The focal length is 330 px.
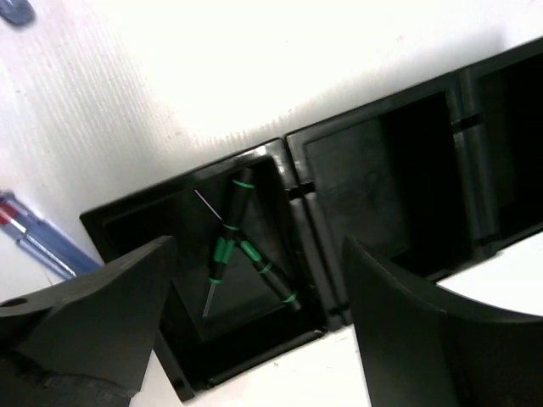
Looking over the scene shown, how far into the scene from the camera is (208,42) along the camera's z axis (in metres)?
0.242

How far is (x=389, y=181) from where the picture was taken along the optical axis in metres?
0.300

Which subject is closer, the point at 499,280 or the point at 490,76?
the point at 490,76

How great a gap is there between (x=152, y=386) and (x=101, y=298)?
25.7 cm

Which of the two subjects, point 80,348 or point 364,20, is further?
point 364,20

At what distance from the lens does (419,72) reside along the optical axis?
0.283m

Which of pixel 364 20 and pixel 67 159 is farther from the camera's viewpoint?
pixel 364 20

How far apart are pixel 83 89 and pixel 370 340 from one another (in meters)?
0.241

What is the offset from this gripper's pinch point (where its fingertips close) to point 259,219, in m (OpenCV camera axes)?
(-0.004, -0.008, 0.131)

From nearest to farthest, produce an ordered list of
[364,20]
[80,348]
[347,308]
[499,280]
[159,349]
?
[80,348] < [159,349] < [347,308] < [364,20] < [499,280]

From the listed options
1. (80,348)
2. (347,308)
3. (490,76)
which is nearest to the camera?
(80,348)

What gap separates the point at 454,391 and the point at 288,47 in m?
0.250

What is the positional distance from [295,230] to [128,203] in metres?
0.099

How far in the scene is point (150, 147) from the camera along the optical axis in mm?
250

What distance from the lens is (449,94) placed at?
20.9 centimetres

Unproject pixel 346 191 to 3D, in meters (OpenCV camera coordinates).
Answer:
(0.066, -0.015, 0.293)

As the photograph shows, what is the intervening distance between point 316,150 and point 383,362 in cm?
20.2

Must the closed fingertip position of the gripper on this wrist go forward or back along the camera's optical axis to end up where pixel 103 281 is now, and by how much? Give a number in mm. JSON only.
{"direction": "back", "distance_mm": 57}

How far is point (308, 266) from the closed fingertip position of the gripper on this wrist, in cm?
7.7

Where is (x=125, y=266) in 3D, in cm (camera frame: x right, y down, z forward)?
(-4.6, 1.8, 10.4)

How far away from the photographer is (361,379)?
1.145ft

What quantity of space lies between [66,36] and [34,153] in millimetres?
84

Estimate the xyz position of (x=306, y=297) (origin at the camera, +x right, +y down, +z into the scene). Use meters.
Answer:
(0.028, 0.072, 0.270)

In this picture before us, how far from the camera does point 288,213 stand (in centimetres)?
21.2

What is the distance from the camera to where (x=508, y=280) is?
36.3 centimetres

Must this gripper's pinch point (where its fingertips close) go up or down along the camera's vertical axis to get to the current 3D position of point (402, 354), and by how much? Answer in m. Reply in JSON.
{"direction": "down", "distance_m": 0.021}

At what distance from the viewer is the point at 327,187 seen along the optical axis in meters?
0.288
